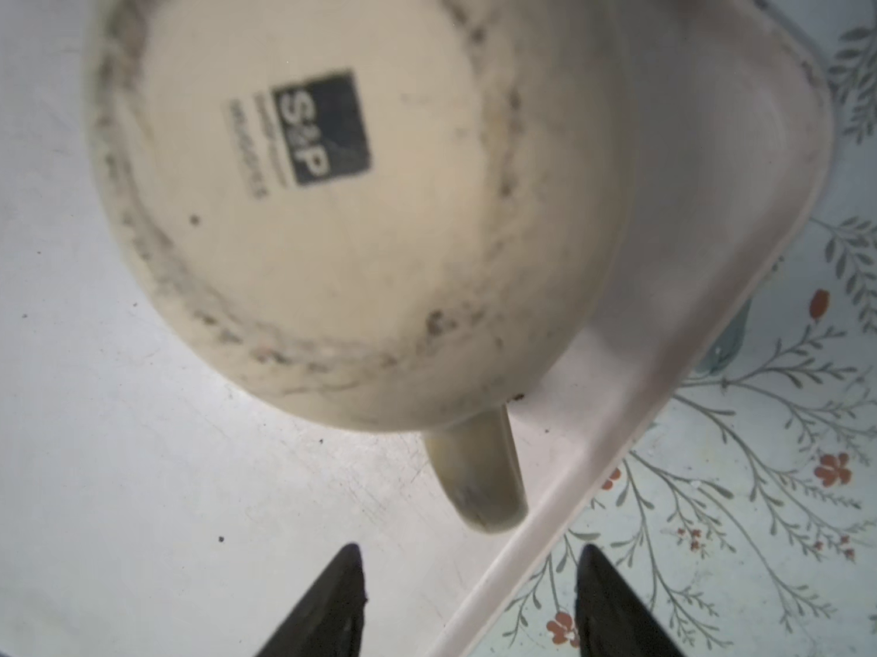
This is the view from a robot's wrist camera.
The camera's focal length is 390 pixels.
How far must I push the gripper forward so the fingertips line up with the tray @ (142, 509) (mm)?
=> 54 mm.
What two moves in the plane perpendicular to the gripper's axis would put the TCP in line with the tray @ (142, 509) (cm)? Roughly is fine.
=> Left by 14 cm, down by 4 cm.
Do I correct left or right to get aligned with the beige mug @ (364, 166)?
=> Left.
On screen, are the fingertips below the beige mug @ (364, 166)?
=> Yes.
